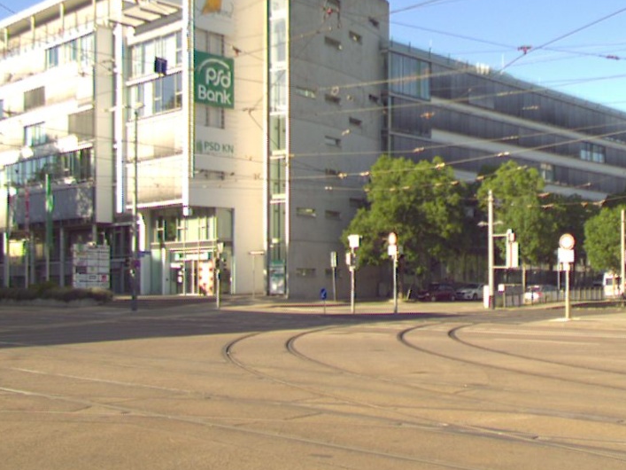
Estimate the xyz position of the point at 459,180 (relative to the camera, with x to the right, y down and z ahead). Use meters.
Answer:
(11.18, -3.98, 66.38)

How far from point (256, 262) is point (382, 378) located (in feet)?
177

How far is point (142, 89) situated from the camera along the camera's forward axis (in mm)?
69932

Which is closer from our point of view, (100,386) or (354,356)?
(100,386)

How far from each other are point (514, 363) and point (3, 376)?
376 inches

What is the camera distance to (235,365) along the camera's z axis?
57.8 feet

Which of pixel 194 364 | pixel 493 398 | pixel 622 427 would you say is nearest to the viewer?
pixel 622 427

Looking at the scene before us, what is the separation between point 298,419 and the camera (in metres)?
10.4

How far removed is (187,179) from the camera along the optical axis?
64349 millimetres

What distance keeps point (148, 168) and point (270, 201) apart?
10047 mm

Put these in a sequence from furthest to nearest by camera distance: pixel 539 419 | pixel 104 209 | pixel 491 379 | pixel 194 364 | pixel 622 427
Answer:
pixel 104 209 > pixel 194 364 > pixel 491 379 > pixel 539 419 > pixel 622 427

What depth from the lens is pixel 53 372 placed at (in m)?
17.1

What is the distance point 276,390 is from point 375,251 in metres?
60.3

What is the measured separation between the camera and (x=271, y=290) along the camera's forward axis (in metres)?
64.6

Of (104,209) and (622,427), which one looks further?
(104,209)

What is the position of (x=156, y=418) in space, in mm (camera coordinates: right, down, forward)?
(-1864, 2131, 10678)

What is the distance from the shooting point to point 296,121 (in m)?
65.0

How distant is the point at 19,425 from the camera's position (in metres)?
10.5

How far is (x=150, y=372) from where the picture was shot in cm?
1645

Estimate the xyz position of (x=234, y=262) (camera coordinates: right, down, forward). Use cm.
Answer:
(-581, 207, 6686)

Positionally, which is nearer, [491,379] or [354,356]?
[491,379]

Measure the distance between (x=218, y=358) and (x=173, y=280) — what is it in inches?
2047

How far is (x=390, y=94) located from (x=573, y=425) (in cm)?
6620
